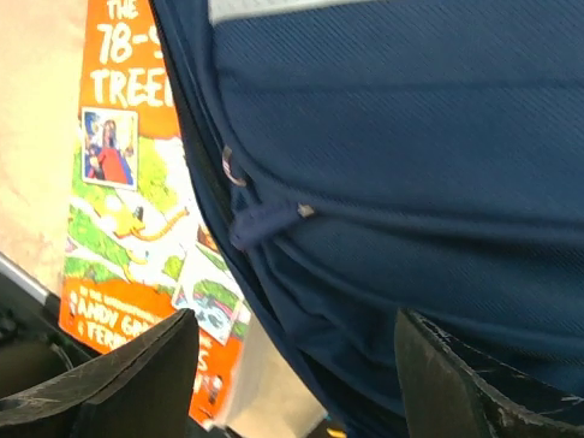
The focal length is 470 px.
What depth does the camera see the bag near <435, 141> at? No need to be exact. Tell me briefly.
Close to 11 centimetres.

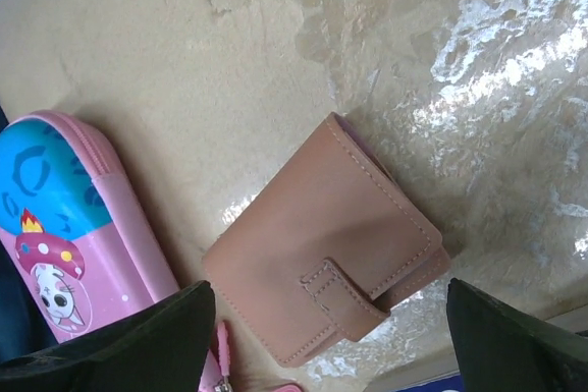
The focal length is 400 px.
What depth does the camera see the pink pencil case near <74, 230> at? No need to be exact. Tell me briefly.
Close to 20 centimetres.

